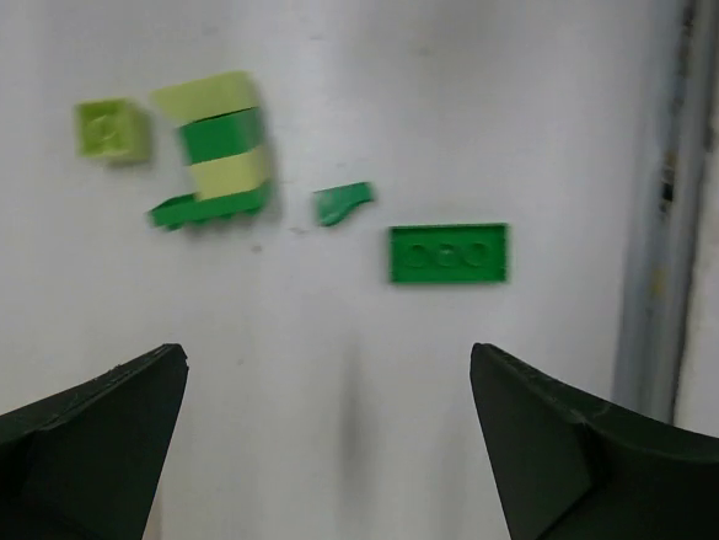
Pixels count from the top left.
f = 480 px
Query: In this wrist-cam shot, is the tiny dark green lego at pixel (428, 252) on the left or the right side of the fingers? Use a full sentence.
Result: In the photo, the tiny dark green lego at pixel (428, 252) is found to the right of the gripper.
Query: What is the projected distance from the fingertips to the tiny dark green lego at pixel (428, 252) along the approach direction? In cm, please. Use a full sentence.
Result: The approach depth from the fingertips to the tiny dark green lego at pixel (428, 252) is about 10.5 cm.
